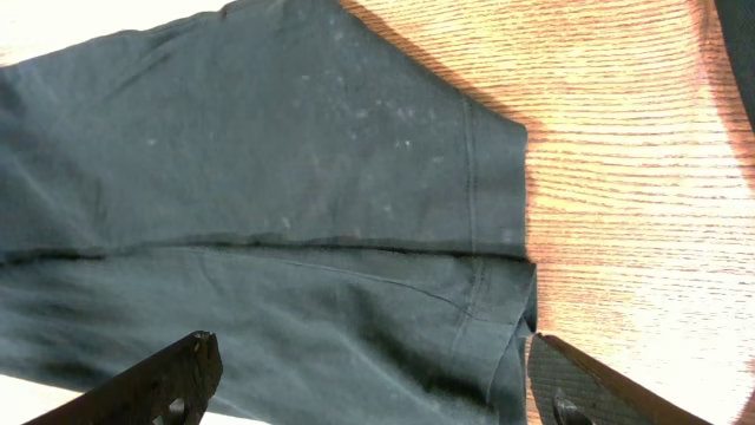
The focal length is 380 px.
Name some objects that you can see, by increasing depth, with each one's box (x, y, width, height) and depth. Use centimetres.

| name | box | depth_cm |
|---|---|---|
| dark gray cloth | [0, 0, 526, 257] | 20.1 |
| black fabric | [0, 0, 536, 425] | 20.6 |
| dark gray cloth | [0, 248, 534, 177] | 22.4 |

